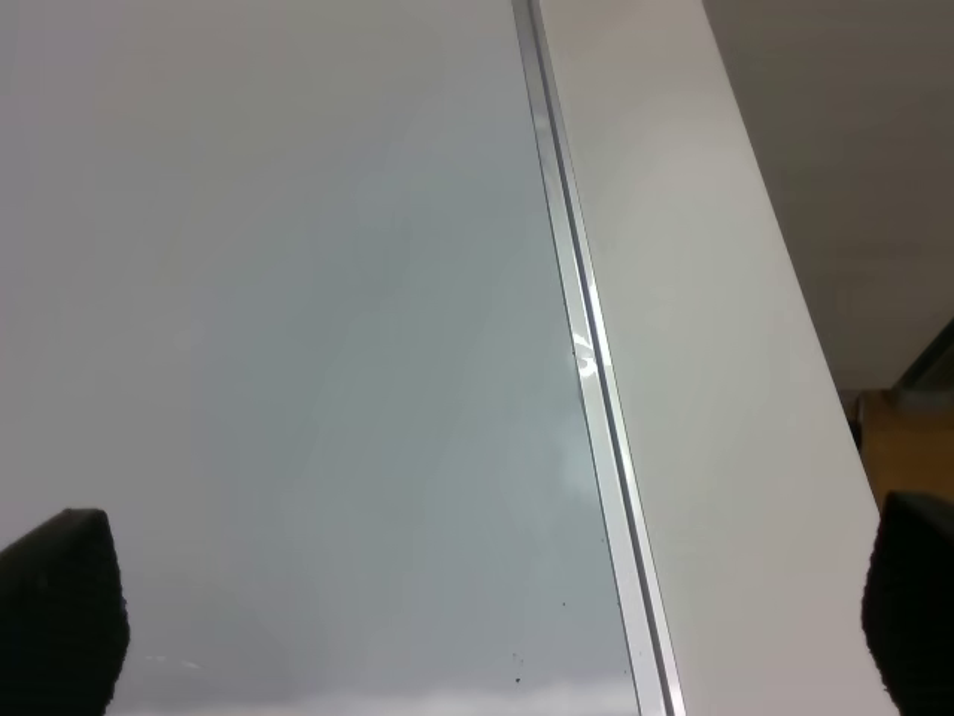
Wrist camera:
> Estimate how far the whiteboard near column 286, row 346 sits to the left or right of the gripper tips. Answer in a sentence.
It comes to 9.1 centimeters left.
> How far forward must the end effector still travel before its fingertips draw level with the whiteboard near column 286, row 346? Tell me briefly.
Estimated 29.5 centimeters.
